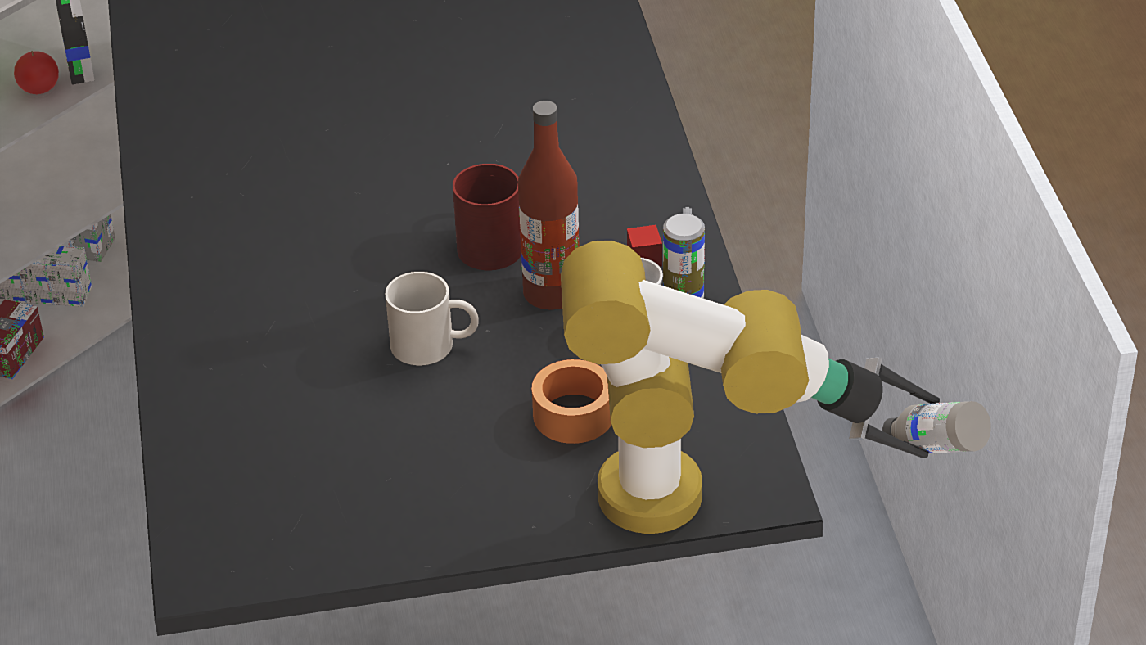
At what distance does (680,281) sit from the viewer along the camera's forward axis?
325.9cm

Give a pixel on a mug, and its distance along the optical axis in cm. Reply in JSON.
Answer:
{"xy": [487, 216], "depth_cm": 331.7}

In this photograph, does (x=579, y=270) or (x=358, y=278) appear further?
(x=358, y=278)

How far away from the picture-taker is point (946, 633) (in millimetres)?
3886

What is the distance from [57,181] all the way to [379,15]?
3.007 ft

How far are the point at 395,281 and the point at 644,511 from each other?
48.3 centimetres

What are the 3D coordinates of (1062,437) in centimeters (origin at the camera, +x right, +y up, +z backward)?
(61.4, -14.4, -317.3)

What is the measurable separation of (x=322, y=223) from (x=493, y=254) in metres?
0.261

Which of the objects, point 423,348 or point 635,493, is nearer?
point 635,493

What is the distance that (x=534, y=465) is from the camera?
310.0 cm

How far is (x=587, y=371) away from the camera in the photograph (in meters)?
3.161

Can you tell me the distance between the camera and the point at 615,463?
10.004 feet

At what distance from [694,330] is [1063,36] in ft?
8.477

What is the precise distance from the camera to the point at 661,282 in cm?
335.2

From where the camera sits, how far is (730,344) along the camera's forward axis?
9.222 ft

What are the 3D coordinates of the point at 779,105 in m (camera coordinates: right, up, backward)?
(0.410, 0.430, -5.014)

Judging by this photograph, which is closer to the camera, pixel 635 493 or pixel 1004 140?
pixel 635 493

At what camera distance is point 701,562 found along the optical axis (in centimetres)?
409.5
